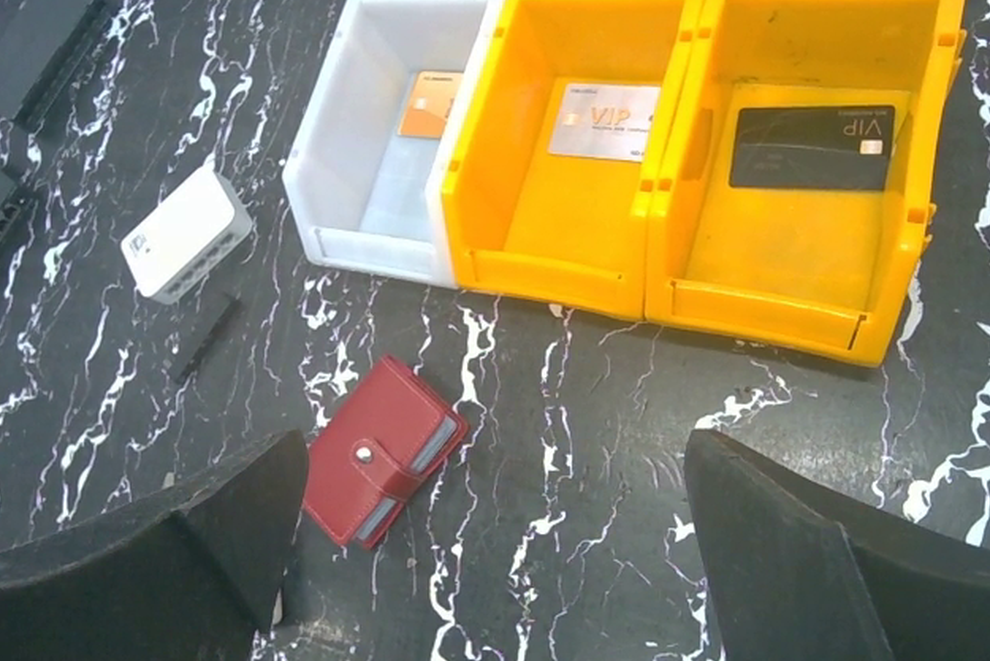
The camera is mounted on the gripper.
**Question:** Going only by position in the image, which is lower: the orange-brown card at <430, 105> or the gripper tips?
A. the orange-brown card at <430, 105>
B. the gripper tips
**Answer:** B

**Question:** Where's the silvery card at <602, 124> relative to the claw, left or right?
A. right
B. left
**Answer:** A

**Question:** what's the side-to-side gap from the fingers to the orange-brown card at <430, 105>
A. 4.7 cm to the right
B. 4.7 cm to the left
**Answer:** B

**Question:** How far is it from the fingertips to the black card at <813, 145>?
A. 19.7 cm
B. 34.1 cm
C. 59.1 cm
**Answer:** B

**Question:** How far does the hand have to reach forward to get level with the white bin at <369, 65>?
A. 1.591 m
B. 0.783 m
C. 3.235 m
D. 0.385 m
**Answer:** D

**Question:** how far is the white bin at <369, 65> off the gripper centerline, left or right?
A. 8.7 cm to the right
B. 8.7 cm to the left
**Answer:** B

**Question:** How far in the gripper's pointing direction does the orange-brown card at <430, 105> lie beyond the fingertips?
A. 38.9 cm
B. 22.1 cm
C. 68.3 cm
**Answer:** A

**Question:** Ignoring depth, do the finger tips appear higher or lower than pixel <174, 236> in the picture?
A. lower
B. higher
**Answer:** A

